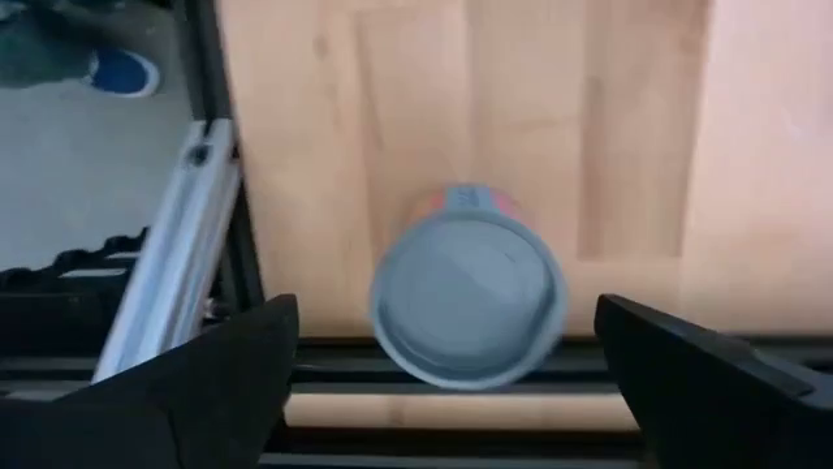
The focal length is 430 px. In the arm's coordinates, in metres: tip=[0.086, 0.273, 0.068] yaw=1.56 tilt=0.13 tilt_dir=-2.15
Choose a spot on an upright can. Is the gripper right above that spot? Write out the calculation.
Upright can: pixel (469, 302)
Spot straight below the gripper: (454, 254)
Offset right in the image ≈ 0.005 m
Offset up in the image ≈ -0.018 m
Image right, in the arm's axes = (cos(yaw), sin(yaw)) = (cos(1.56), sin(1.56)) = (0.011, 1.000)
Image up, in the arm's axes = (-sin(yaw), cos(yaw)) = (-1.000, 0.011)
Move = offset right · image right + offset up · image up = 0.005 · (0.011, 1.000) + (-0.018) · (-1.000, 0.011) = (0.018, 0.005) m
New position = tip + move = (0.086, 0.273) + (0.018, 0.005) = (0.104, 0.278) m
Distance to move = √(0.018² + 0.005²) = 0.019 m
Lined up (within 0.02 m)? 0.019 < 0.02, so yes
